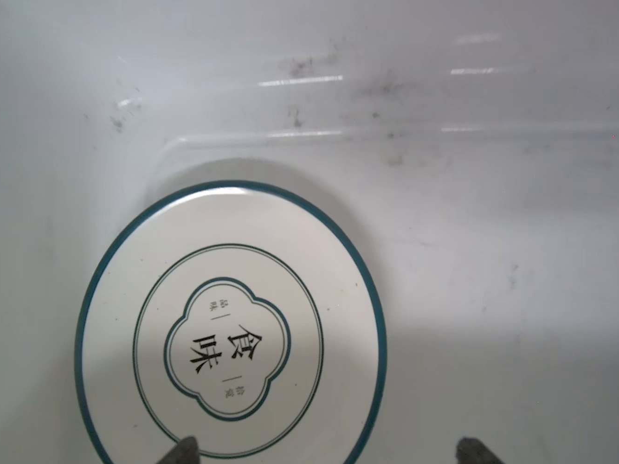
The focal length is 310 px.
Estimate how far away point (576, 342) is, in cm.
16.4
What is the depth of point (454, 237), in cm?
17.3
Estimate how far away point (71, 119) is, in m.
0.192
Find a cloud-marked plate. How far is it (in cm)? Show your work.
Position in the image: (232, 333)
Endpoints: (93, 275), (369, 431)
Apparent size = √((369 − 93)² + (431 − 275)²) = 317 px
Real size ≈ 18.7 cm
Depth = focal length × real size / apparent size = 310 × 18.7 / 317 = 18.3 cm
